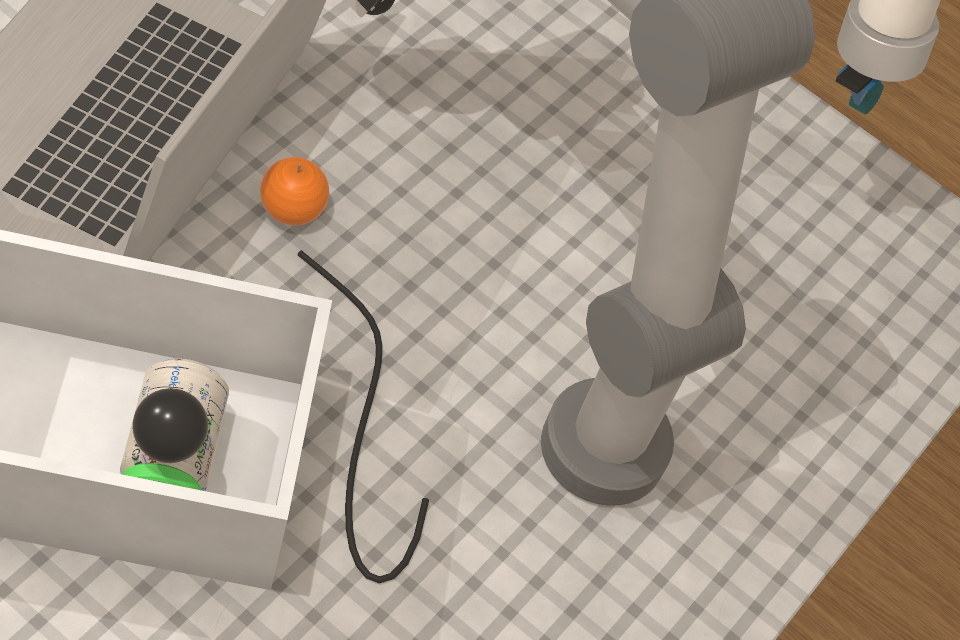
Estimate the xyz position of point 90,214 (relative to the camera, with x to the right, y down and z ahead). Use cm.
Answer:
(-33.7, -9.1, 160.9)

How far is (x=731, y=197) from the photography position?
1.314 meters

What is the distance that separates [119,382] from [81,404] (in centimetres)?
3.7

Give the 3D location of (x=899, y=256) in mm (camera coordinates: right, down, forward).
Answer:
(401, -61, 1778)

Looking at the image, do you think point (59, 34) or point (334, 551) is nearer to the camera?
point (334, 551)

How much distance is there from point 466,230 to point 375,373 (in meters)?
0.185

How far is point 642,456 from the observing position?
155.5cm

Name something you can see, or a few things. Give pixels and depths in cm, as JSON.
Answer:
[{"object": "laptop", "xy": [125, 105], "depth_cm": 168.0}]

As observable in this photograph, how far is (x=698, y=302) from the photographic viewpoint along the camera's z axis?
1.375 meters

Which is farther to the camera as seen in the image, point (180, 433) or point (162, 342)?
point (162, 342)

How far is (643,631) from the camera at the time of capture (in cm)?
150.5

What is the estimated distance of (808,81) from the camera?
10.022ft

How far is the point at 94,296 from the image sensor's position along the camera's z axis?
1.496 metres

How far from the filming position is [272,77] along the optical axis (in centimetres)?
167.8

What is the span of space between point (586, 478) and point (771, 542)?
0.173m

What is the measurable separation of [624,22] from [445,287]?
394 millimetres

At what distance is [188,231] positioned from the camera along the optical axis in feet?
5.360

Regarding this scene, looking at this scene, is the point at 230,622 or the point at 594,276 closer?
the point at 230,622
